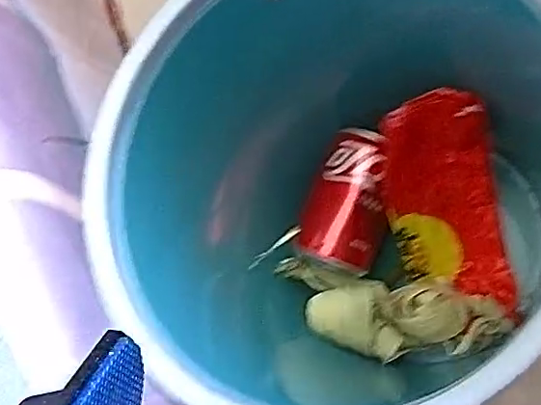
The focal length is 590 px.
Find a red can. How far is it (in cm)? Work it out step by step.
Location: (345, 215)
Opposite edges: (330, 262), (373, 131)
Apparent span = sqrt((373 - 330)**2 + (262 - 131)**2) = 138 px
Actual span ~ 9.4 cm
Depth = focal length * actual span / apparent span = 590 * 9.4 / 138 = 40.2 cm
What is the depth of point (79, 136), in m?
0.330
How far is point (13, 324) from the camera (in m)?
0.191
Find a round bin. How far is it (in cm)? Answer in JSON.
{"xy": [222, 116], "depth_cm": 33.3}
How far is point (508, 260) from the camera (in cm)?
42.7
